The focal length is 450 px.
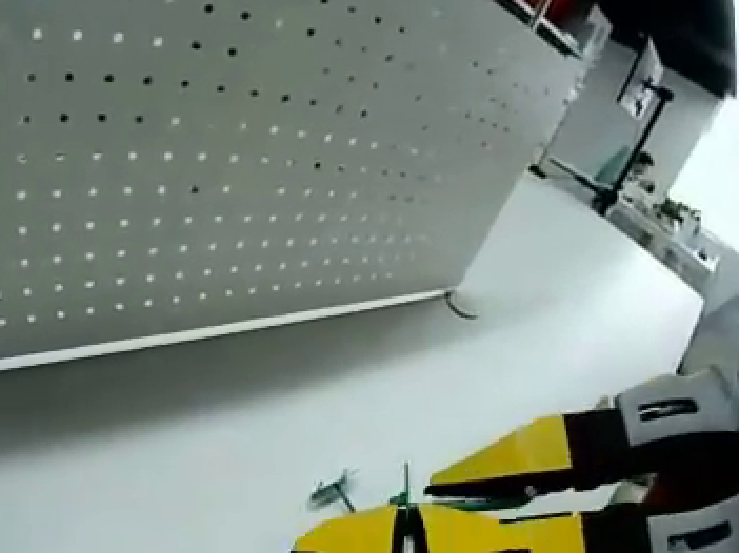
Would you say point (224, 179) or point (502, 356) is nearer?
point (224, 179)

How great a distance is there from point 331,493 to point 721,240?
529.7cm

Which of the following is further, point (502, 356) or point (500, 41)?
point (502, 356)

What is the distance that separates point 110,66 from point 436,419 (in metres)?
0.410

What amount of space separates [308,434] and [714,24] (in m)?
4.690

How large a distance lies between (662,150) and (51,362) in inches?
224.14

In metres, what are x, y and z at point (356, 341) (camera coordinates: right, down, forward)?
(-0.014, 0.071, 0.485)

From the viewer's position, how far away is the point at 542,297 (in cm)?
77.7

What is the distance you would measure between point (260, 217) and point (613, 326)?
0.750 metres

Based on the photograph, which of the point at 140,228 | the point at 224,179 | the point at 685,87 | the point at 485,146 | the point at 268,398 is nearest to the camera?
the point at 140,228

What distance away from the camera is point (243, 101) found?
0.284m

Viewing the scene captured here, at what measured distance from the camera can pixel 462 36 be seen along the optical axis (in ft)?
1.158

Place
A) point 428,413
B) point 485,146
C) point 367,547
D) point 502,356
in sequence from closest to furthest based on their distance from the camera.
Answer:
point 367,547 → point 428,413 → point 485,146 → point 502,356

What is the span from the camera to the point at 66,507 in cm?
21.8

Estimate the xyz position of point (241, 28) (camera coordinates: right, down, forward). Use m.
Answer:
(-0.085, -0.159, 0.247)

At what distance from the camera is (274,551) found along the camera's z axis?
25.9 centimetres

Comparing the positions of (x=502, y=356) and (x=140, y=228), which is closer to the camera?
(x=140, y=228)

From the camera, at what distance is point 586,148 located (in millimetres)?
4473

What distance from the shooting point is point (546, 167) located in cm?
230.2

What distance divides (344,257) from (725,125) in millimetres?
5576

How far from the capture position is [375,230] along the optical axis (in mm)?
461

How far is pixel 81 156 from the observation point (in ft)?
0.766

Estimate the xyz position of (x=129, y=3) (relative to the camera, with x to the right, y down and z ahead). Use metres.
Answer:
(-0.139, -0.157, 0.192)
